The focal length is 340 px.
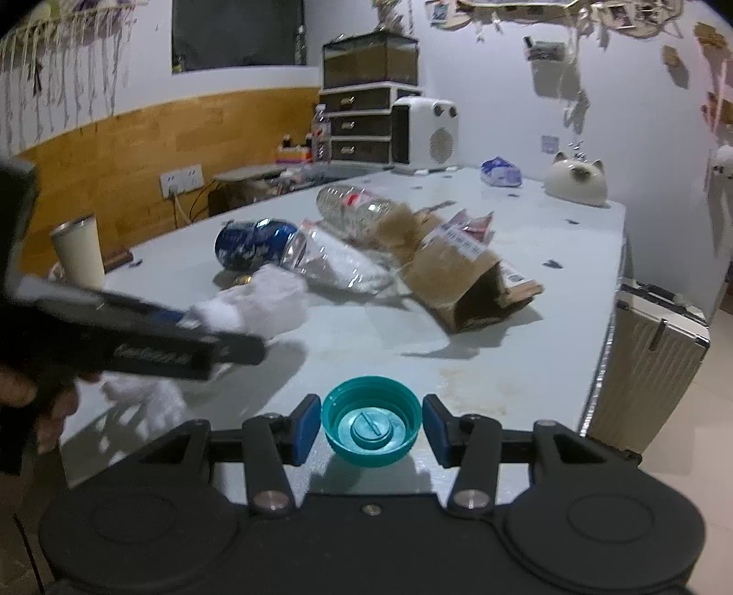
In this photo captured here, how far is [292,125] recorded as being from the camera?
1267 mm

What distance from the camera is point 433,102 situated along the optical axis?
0.809 m

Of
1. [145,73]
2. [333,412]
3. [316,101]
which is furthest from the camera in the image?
[316,101]

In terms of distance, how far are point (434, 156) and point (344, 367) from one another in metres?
0.853

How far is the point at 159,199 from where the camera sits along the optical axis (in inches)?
38.39

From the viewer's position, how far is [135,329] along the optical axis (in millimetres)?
109

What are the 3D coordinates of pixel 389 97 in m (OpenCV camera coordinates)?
(0.045, -0.687, 0.901)

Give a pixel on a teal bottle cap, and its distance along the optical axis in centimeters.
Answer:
[371,421], 14.5 centimeters

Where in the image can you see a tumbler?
(78, 252)

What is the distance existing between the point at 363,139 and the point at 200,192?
62.5cm

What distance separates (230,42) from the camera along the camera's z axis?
0.940 metres

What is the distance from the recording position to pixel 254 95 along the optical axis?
3.555 feet

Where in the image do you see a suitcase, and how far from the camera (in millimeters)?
(655, 348), 667 millimeters

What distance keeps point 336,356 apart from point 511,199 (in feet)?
2.028

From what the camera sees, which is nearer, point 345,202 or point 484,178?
point 345,202

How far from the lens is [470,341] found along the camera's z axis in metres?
0.268

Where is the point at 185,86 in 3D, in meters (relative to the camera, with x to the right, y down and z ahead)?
(-0.677, -0.827, 0.867)

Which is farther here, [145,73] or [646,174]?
[145,73]

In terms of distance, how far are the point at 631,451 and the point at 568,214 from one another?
0.808 m

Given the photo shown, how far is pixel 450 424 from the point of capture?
0.101 m
